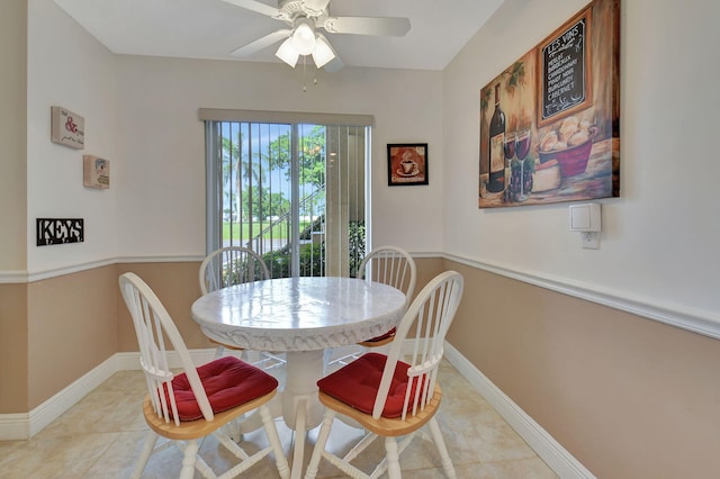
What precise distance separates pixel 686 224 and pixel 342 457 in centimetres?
164

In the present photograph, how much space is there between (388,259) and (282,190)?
41.1 inches

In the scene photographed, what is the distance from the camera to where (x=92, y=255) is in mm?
2283

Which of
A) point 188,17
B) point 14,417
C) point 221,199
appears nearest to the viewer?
point 14,417

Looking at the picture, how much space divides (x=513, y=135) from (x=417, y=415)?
1.49 m

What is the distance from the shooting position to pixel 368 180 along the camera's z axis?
283 centimetres

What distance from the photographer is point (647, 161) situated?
111 cm

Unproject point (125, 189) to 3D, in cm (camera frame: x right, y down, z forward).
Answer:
(-179, -38, 253)

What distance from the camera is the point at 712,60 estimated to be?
3.03 ft

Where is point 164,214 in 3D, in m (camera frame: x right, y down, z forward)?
(-1.51, -0.20, 2.57)

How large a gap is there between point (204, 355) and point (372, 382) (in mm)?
1829

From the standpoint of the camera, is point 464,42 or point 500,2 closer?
point 500,2

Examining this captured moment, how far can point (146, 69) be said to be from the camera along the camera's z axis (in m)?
2.52

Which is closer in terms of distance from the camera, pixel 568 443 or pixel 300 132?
pixel 568 443

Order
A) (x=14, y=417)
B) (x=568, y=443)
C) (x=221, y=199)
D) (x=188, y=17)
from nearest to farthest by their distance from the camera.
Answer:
(x=568, y=443) → (x=14, y=417) → (x=188, y=17) → (x=221, y=199)

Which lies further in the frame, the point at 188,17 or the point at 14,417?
the point at 188,17

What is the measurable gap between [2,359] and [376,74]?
301 centimetres

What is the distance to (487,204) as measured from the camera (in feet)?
6.82

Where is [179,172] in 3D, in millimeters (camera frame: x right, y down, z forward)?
(-1405, -521, 2572)

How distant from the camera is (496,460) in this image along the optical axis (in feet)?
5.15

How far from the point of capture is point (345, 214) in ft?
9.23

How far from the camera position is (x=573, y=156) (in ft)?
4.54

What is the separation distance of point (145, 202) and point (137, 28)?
3.88 ft
